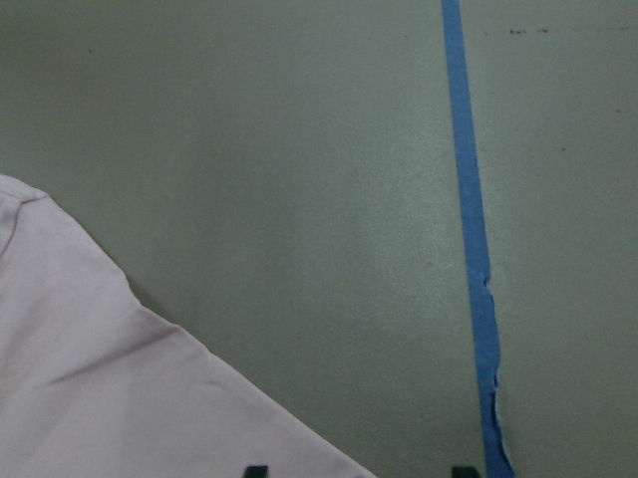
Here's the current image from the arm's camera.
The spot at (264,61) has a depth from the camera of 10.4 in.
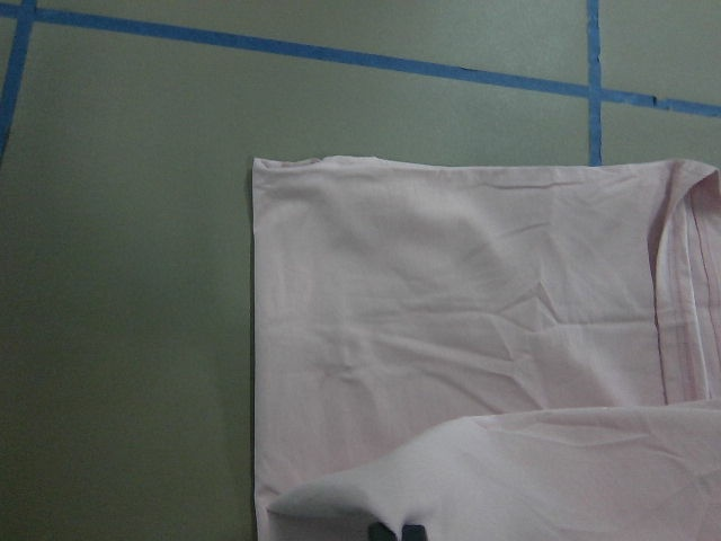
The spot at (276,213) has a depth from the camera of 13.4 in.
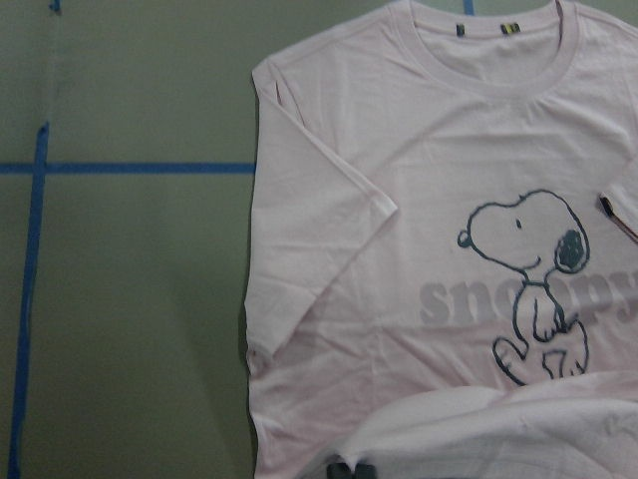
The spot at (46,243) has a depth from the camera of 15.3 in.
